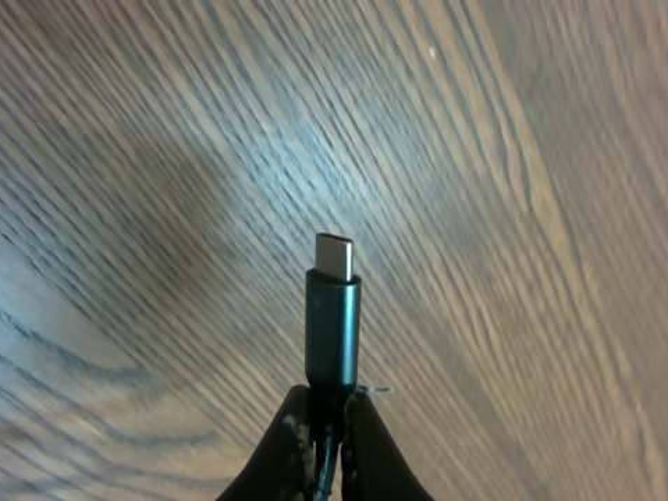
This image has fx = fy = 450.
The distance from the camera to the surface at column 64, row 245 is 12.9 centimetres.
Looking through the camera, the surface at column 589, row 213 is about 19.3 centimetres away.
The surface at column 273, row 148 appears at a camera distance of 14.0 centimetres.
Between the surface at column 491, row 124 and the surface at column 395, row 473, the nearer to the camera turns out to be the surface at column 395, row 473.
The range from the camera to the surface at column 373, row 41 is 14.0 centimetres.
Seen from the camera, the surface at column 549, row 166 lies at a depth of 17.8 centimetres.
